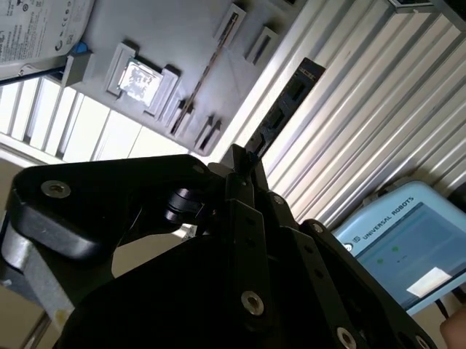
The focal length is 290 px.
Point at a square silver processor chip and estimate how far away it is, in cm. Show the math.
Pixel: (140, 81)
Opposite edges: (123, 73), (156, 91)
Apparent size = √((156 - 123)² + (91 - 73)²) = 38 px
Physical size ≈ 3.6 cm
Depth = focal length · physical size / apparent size = 290 · 3.6 / 38 = 27.5 cm
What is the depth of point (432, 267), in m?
0.41
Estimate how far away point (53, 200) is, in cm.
6.9
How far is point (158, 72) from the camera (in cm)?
29.3
